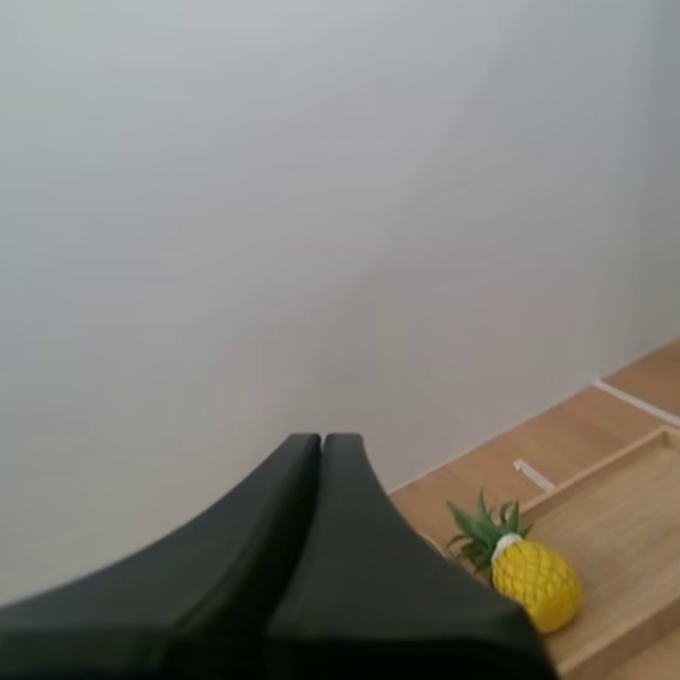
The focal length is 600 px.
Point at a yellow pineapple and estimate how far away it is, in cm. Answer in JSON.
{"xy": [528, 571], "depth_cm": 44.1}
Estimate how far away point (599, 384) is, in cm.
75.8
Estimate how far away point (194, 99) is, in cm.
51.6
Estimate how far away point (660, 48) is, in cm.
68.9
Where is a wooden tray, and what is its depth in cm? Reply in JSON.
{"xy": [665, 525], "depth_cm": 51.2}
